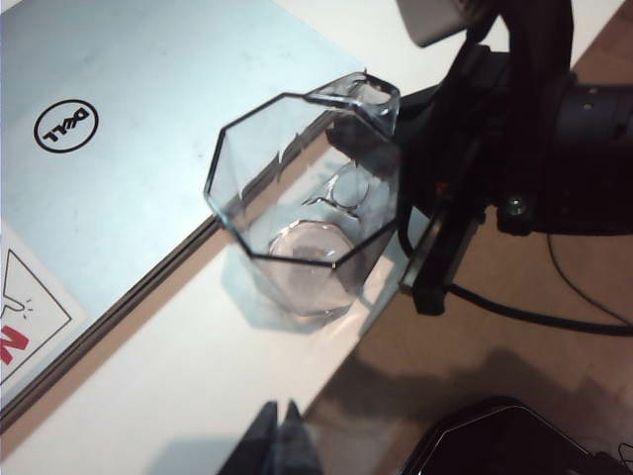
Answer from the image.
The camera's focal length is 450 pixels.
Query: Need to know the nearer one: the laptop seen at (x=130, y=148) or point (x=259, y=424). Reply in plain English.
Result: For the laptop seen at (x=130, y=148) versus point (x=259, y=424), closer to the camera is point (x=259, y=424).
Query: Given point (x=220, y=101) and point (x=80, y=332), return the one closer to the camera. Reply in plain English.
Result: From the camera's viewpoint, the closer of point (x=220, y=101) and point (x=80, y=332) is point (x=80, y=332).
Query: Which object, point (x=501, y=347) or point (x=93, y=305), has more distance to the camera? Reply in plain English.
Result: Seen from the camera, of point (x=501, y=347) and point (x=93, y=305) the further one is point (x=501, y=347).
